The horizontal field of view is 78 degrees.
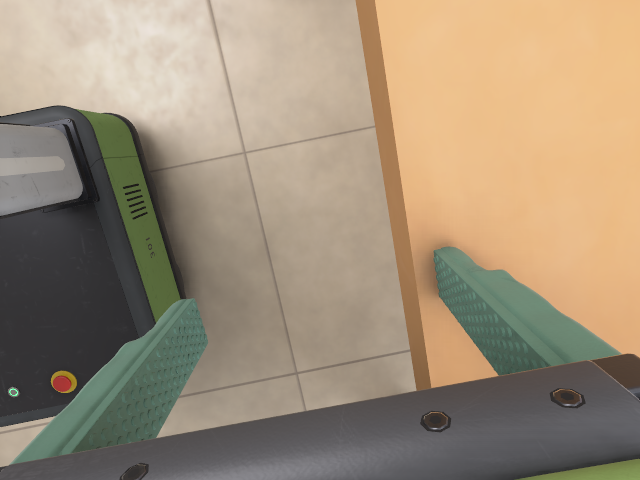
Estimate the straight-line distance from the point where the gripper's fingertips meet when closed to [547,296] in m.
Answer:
0.108

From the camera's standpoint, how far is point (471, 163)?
170 millimetres

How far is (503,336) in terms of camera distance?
112 mm

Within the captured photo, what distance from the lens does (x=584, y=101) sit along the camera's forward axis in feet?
0.546

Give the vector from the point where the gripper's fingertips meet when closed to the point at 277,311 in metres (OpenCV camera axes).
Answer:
(-0.110, 0.161, 0.853)

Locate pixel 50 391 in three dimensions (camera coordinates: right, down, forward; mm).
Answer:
(-521, 293, 764)

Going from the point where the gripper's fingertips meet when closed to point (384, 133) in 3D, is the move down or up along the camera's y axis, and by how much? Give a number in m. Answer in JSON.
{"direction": "up", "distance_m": 0.077}

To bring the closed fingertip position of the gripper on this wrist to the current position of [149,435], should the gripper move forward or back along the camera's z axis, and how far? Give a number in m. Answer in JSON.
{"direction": "back", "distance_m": 0.059}

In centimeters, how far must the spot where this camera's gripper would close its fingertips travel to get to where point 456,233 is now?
6.9

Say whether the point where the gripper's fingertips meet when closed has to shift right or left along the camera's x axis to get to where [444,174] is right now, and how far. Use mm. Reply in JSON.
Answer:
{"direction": "right", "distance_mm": 55}

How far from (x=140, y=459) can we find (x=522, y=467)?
61mm

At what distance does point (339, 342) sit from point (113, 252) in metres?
0.609

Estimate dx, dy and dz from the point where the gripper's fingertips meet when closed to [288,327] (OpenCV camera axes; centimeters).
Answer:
(-8.2, 20.5, 86.5)

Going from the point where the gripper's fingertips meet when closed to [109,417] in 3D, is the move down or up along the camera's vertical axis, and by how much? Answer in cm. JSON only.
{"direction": "down", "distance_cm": 2.1}

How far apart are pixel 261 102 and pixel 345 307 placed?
1.809ft

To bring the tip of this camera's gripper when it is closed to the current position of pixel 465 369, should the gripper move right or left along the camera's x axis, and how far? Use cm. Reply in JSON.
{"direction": "right", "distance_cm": 7.2}

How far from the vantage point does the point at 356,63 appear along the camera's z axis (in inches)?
35.67

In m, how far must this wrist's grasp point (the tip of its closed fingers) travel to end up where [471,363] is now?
0.083

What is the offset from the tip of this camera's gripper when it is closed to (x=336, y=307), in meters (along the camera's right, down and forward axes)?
(0.045, 0.151, 0.858)

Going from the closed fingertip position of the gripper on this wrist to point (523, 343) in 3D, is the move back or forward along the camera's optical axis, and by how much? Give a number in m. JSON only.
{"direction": "back", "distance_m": 0.086}
